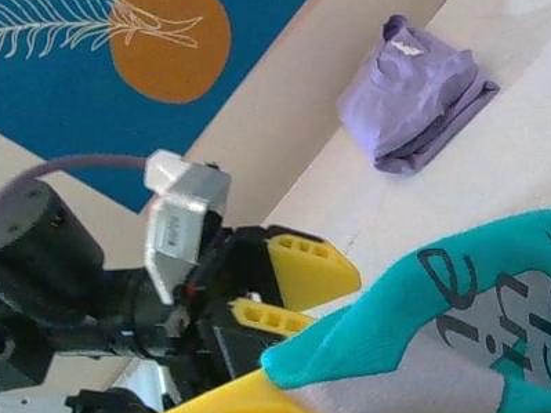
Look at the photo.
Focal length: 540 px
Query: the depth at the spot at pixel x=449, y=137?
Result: 55.1 cm.
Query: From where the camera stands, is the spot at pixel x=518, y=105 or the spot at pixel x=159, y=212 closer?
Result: The spot at pixel x=159, y=212.
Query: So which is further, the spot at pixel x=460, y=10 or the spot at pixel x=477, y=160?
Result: The spot at pixel x=460, y=10.
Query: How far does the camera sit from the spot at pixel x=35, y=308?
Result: 31.7 cm.
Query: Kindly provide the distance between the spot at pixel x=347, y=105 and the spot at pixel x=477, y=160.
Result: 22.4 cm.
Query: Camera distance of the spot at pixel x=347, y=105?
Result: 68.8 cm.
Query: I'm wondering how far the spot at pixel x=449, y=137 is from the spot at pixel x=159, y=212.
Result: 36.7 cm.
